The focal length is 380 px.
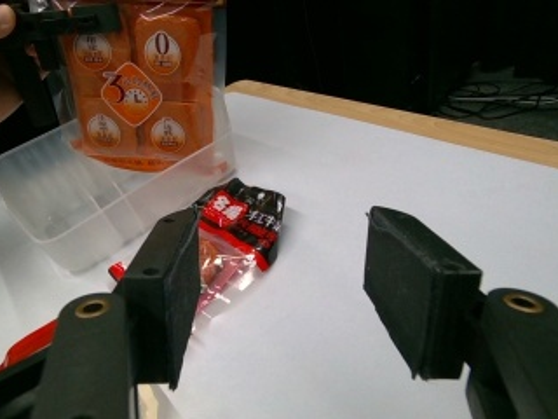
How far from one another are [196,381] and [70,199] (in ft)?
0.982

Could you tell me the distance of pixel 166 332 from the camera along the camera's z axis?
70 mm

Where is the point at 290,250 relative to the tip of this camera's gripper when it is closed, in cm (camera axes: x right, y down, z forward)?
(0.8, 2.8, 21.1)

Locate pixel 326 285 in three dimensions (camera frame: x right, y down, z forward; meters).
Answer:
(0.035, 0.057, 0.287)

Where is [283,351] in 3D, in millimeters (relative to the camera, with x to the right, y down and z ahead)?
(3, 94, 251)

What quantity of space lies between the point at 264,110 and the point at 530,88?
1.738 m

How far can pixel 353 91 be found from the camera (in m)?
1.731

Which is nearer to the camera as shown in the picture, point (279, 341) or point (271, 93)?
point (279, 341)

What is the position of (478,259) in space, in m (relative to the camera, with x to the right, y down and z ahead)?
(0.143, 0.036, 0.282)

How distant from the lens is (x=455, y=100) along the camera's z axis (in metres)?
1.825

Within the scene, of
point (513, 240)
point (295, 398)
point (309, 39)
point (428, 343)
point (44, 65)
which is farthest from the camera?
point (309, 39)

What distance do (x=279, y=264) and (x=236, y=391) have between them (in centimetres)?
10.7

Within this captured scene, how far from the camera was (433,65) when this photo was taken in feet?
5.091

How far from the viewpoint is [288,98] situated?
61.1 cm

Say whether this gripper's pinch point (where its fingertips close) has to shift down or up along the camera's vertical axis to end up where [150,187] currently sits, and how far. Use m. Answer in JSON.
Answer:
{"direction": "up", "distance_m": 0.028}

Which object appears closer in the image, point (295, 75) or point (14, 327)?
point (14, 327)

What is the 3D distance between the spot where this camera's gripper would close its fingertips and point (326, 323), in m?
0.168

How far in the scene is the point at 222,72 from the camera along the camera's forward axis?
0.383m

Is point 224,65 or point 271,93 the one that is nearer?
point 224,65

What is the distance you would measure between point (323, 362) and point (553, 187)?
0.241 m

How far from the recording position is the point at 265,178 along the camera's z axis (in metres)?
0.414

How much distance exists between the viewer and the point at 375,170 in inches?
15.31

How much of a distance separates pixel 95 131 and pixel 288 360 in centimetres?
29.9

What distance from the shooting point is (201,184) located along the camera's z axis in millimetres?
404

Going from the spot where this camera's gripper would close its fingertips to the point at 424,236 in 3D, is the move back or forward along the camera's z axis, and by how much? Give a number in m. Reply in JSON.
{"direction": "back", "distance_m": 0.028}

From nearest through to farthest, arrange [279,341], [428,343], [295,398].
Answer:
[428,343] < [295,398] < [279,341]

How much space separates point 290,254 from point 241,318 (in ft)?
0.232
